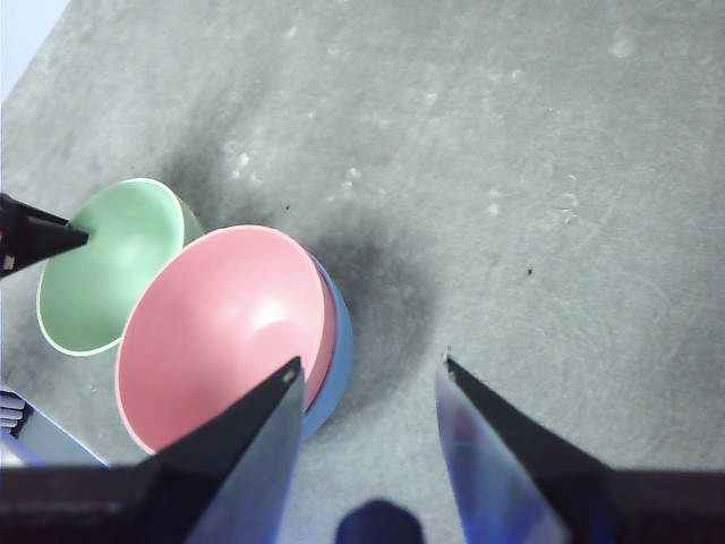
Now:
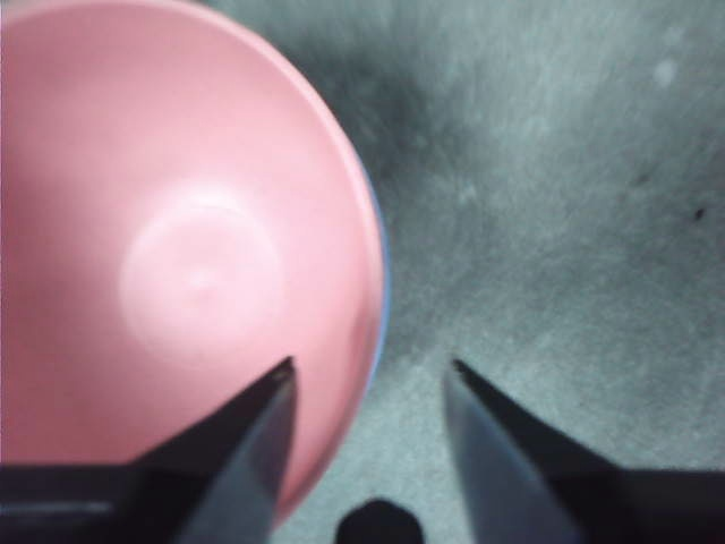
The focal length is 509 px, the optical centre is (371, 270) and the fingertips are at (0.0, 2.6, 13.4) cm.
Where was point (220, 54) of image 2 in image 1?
[271, 245]
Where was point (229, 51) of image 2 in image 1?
[273, 242]
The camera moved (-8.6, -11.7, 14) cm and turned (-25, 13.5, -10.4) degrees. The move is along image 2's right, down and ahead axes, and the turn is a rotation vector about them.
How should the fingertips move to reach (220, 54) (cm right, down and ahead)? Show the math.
Same point in image 1: (271, 245)
Lens distortion: small
Without the rotation = (271, 245) rotated by (25, -13.5, 10.4) degrees = (142, -48)
Disparity in y = -48 - 54 = -102 px
Pixels from centre = -48 - 270 = -318 px
Depth = (focal length * move down - pixels from centre * move ahead) / disparity = (509 * (-11.7) - (-318) * 14) / (-102) = (-5955.3 - (-4452)) / (-102) = -1503.3 / (-102) = 14.7 cm
Right of the camera = (x - centre x) * depth / focal length = (220 - 371) * 14.7 / 509 = -4.4 cm
Down from the camera = (y - centre y) * depth / focal length = (54 - 270) * 14.7 / 509 = -6.2 cm
From the fingertips = (right, down, depth) - fingertips = (-4.4, -6.2, 14.7) - (0.0, 2.6, 13.4) = (-4.4, -8.8, 1.3) cm
Would the fingertips close on that exact spot? no
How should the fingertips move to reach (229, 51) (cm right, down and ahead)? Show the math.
Same point in image 1: (273, 242)
Lens distortion: small
Without the rotation = (273, 242) rotated by (25, -13.5, 10.4) degrees = (145, -51)
Disparity in y = -51 - 51 = -102 px
Pixels from centre = -51 - 270 = -321 px
Depth = (focal length * move down - pixels from centre * move ahead) / disparity = (509 * (-11.7) - (-321) * 14) / (-102) = (-5955.3 - (-4494)) / (-102) = -1461.3 / (-102) = 14.3 cm
Right of the camera = (x - centre x) * depth / focal length = (229 - 371) * 14.3 / 509 = -4.0 cm
Down from the camera = (y - centre y) * depth / focal length = (51 - 270) * 14.3 / 509 = -6.2 cm
From the fingertips = (right, down, depth) - fingertips = (-4.0, -6.2, 14.3) - (0.0, 2.6, 13.4) = (-4.0, -8.8, 0.9) cm
Would the fingertips close on that exact spot? no
